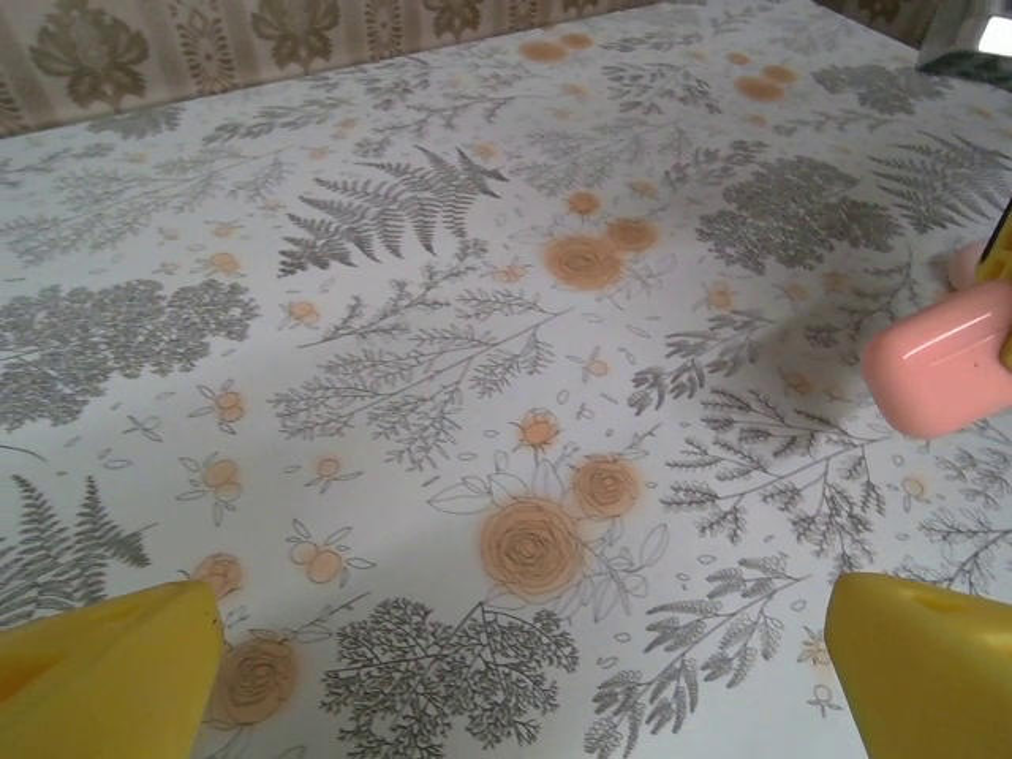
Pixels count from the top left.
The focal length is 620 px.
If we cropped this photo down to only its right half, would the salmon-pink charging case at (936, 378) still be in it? yes
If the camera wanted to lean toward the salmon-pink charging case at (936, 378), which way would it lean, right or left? right
